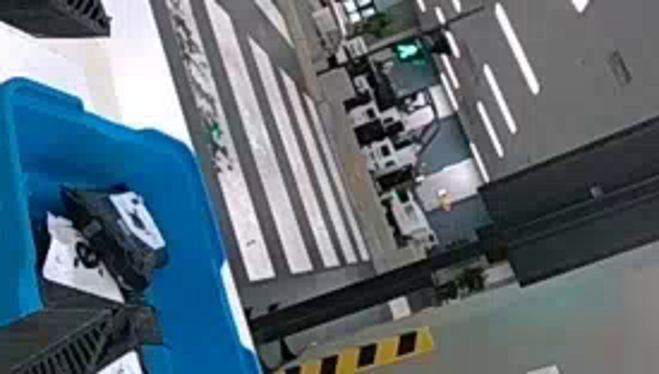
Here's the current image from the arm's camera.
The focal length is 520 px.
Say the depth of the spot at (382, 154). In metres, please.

8.61 meters

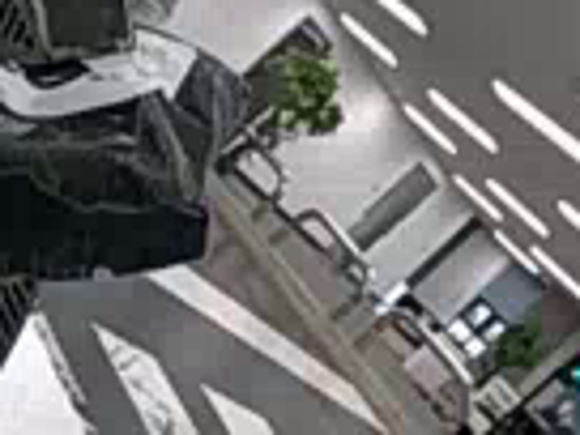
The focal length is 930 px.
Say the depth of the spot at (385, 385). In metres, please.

7.42 meters

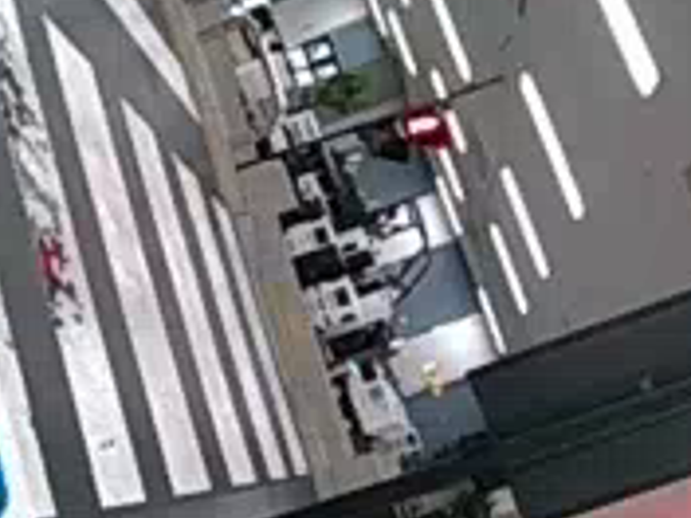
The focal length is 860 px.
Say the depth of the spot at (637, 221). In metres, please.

5.52 meters

